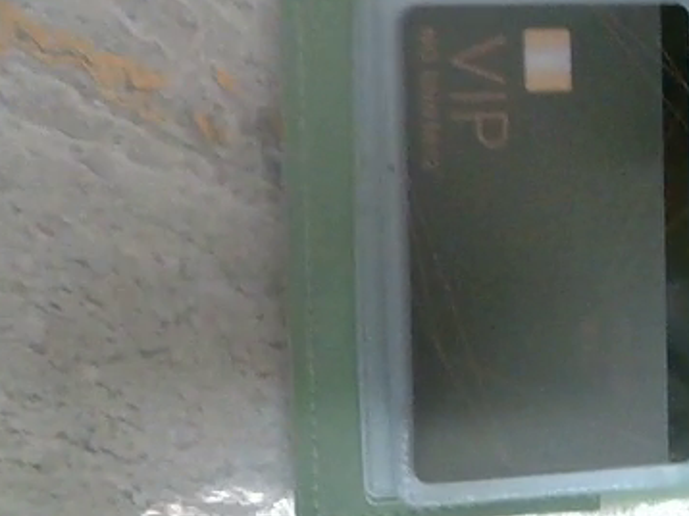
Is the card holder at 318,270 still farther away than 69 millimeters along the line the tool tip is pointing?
no
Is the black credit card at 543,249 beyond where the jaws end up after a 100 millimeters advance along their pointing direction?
no
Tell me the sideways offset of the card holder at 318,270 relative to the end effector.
Should be 8 millimeters to the left.
